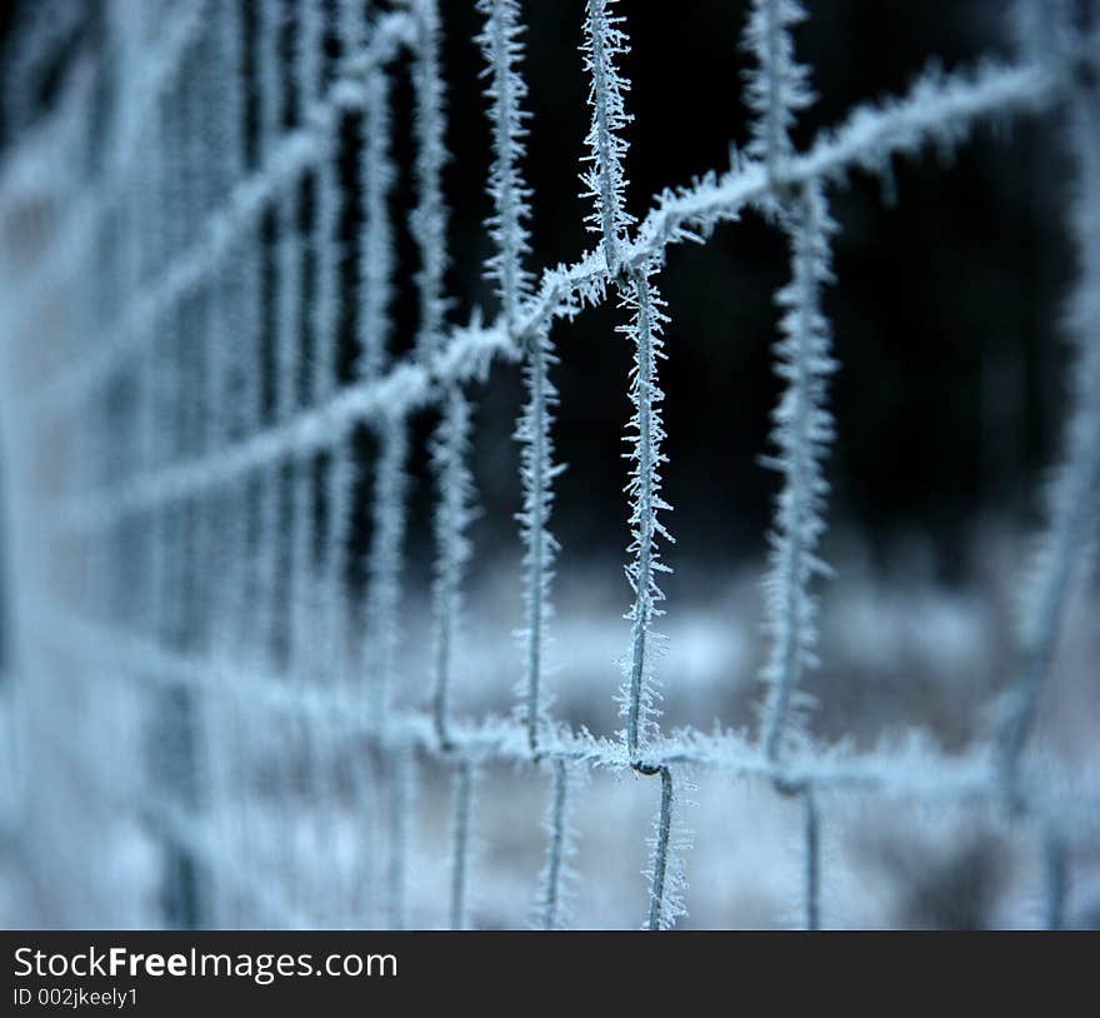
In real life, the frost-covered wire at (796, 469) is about 5.9 inches long.
